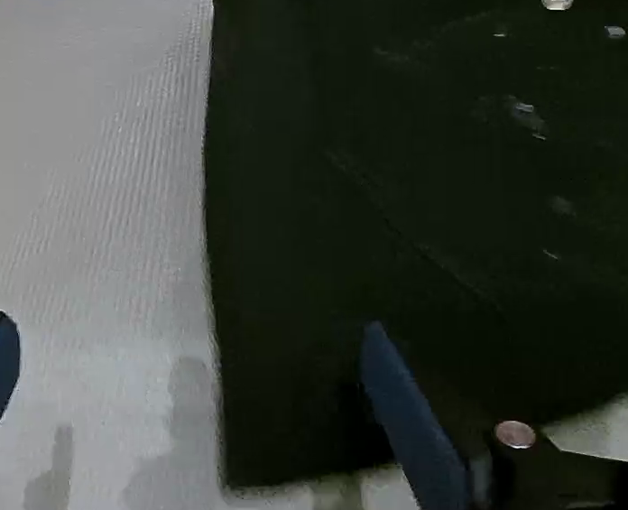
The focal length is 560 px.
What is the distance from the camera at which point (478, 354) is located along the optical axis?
0.519ft

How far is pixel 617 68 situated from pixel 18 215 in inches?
10.00

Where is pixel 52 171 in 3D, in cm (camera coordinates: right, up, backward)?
(-11.5, 3.5, -22.4)

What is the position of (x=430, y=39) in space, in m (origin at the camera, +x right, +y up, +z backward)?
(0.049, 0.082, -0.205)

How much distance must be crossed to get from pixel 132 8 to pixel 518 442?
0.991ft

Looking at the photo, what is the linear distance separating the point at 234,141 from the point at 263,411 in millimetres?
92

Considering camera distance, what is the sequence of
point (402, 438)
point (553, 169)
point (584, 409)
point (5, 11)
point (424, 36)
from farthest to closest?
point (5, 11), point (424, 36), point (553, 169), point (584, 409), point (402, 438)

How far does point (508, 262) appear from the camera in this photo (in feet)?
0.553

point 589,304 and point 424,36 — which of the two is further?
point 424,36

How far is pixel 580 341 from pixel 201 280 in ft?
0.429

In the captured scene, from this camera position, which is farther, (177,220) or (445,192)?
(177,220)

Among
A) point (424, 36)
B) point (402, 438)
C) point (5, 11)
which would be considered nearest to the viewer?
point (402, 438)

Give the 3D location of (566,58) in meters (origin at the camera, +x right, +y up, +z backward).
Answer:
(0.102, 0.070, -0.192)

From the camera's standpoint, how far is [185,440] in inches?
6.52

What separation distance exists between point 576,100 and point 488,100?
35 mm

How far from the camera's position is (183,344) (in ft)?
0.600

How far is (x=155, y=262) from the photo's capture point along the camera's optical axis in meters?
0.200

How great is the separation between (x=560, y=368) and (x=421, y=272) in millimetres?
54

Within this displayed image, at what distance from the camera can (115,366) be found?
0.179 m

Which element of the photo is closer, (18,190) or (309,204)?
(309,204)

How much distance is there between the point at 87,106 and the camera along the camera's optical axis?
0.803ft

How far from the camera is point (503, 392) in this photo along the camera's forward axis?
0.506 feet

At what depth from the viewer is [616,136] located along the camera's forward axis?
0.179 meters
